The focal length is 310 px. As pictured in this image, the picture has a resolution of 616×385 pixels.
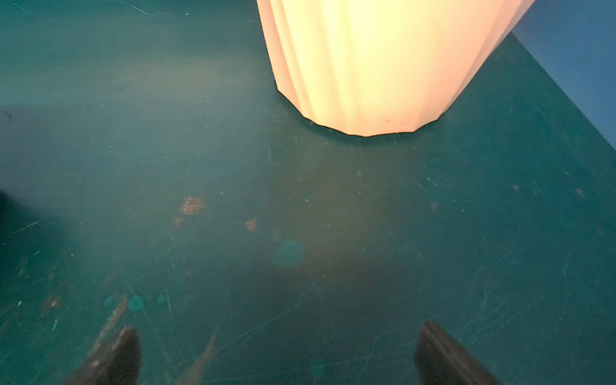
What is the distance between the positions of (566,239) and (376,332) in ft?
0.440

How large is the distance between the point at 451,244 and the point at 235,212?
5.20 inches

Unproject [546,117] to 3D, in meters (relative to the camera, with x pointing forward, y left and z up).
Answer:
(0.272, -0.189, 0.057)

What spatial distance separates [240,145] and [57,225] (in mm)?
128

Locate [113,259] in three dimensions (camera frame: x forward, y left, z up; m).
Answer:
(0.166, 0.113, -0.036)

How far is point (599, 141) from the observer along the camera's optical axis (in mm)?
261

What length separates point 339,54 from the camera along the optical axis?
0.172m

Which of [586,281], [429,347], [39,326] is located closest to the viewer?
[429,347]

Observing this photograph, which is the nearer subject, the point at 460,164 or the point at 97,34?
the point at 460,164

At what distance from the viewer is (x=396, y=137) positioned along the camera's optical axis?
0.792 ft

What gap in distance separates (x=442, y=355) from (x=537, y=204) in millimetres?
176

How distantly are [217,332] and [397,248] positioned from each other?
0.364ft

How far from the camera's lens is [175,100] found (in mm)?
245

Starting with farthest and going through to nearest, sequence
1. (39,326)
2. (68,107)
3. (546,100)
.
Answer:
(546,100), (68,107), (39,326)

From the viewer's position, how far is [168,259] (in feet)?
0.562

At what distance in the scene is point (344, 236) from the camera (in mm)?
193

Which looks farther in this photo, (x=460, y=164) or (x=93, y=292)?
(x=460, y=164)

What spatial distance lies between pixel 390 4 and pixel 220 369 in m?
0.182

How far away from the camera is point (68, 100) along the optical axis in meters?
0.233

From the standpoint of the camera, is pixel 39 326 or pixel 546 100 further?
pixel 546 100

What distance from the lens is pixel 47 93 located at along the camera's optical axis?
0.236 meters

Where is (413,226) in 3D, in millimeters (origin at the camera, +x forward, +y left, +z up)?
(202, -64, -19)

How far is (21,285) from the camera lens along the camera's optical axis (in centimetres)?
15.2
